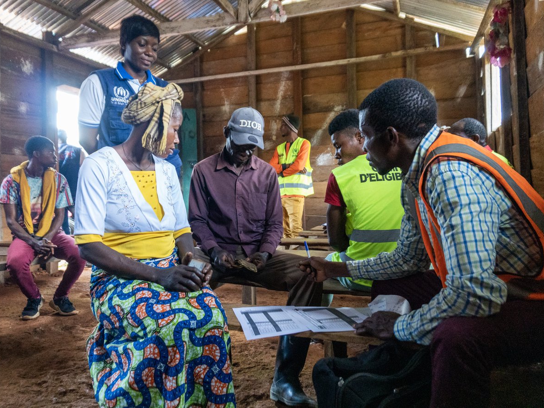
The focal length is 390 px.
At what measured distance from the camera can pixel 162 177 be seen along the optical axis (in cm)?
199

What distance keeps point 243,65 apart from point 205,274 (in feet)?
25.2

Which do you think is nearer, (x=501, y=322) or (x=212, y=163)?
(x=501, y=322)

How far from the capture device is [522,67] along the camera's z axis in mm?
3019

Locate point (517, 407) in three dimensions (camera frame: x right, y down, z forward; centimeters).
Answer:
(93, 77, 149)

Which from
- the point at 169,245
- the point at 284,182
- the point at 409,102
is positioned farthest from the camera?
the point at 284,182

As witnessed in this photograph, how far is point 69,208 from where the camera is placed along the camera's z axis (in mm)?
4361

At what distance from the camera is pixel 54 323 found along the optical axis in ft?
11.4

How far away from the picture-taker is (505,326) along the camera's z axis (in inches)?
45.1

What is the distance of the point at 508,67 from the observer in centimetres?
344

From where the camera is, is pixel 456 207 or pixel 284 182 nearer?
pixel 456 207

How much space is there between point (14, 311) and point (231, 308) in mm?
3044

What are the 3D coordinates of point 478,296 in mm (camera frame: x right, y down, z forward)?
(586, 262, 1120)

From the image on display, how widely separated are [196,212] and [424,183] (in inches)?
69.1

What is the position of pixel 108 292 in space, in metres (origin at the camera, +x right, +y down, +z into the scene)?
(-0.68, 0.37, 1.65)

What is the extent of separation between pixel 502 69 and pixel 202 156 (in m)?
6.45

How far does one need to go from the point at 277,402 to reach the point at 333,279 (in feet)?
2.70

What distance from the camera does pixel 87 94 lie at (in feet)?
8.74

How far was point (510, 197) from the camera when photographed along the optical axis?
1.21 m

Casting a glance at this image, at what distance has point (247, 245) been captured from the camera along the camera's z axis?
2689 millimetres

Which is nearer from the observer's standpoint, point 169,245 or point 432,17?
point 169,245

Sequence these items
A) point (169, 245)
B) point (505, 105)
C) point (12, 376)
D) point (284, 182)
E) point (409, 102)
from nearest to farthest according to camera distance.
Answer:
point (409, 102)
point (169, 245)
point (12, 376)
point (505, 105)
point (284, 182)

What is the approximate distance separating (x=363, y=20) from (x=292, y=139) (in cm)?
339
